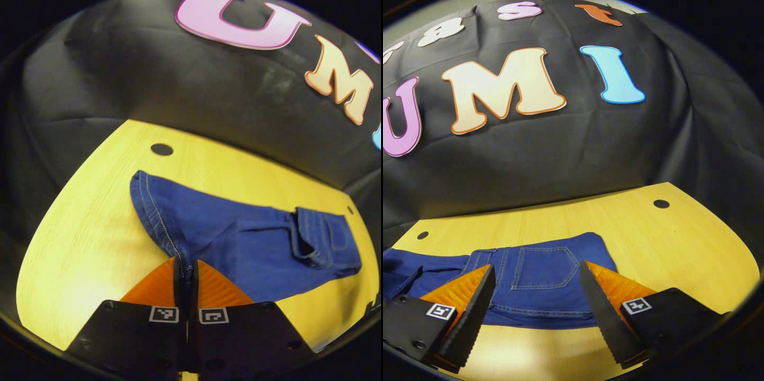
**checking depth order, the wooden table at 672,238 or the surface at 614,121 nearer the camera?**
the wooden table at 672,238

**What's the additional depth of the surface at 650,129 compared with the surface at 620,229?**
approx. 0.11 m

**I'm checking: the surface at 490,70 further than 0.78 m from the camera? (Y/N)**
N

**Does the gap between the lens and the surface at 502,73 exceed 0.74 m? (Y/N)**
N

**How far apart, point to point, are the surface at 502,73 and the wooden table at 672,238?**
approx. 0.70 m

